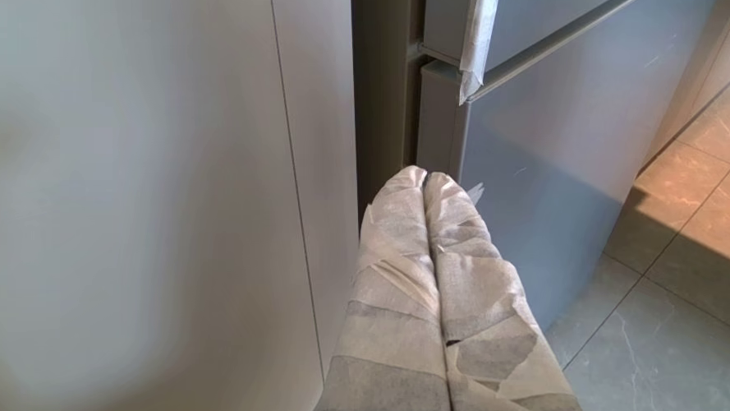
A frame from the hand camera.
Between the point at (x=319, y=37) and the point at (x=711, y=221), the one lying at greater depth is the point at (x=711, y=221).
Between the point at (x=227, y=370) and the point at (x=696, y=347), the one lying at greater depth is the point at (x=696, y=347).
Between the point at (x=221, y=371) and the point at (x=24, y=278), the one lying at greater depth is the point at (x=221, y=371).
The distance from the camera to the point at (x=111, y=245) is three hundred thirty-seven millimetres.
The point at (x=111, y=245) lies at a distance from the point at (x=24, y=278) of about forty-nine millimetres.
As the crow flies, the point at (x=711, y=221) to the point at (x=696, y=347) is four hundred seventeen millimetres.
